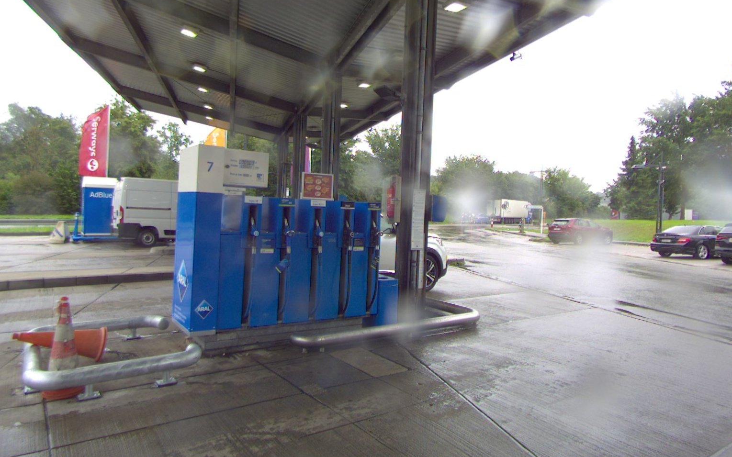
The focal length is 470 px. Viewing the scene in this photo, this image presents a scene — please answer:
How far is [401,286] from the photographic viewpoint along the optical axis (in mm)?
6489

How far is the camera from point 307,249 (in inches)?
209

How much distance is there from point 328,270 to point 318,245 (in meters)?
0.30

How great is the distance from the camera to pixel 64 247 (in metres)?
14.5

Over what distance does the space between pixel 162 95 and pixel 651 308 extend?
62.8ft

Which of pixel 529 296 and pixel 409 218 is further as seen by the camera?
pixel 529 296

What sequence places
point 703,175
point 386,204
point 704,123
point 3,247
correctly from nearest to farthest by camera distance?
1. point 386,204
2. point 3,247
3. point 704,123
4. point 703,175

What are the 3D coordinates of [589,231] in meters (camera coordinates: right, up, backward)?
(14.41, -0.17, -31.72)

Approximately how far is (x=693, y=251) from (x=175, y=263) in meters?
22.5

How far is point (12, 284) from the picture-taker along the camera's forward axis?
25.1 ft

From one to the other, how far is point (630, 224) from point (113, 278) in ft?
137

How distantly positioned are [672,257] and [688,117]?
1554 inches

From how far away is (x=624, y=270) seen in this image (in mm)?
12747

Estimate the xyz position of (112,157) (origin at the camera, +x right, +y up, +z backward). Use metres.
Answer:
(-22.09, 5.89, -39.31)

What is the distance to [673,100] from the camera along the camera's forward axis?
51.1m

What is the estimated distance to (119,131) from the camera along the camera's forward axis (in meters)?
41.9

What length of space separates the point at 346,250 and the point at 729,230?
59.9 feet

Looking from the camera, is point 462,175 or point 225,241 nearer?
point 225,241

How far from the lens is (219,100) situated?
63.2 feet

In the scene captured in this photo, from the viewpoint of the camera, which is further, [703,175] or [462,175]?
[462,175]

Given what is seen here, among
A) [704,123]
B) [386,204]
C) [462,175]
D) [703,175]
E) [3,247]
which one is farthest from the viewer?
[462,175]

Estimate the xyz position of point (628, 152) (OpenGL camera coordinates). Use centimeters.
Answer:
(2568, 720, -4801)

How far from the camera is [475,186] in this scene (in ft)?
253
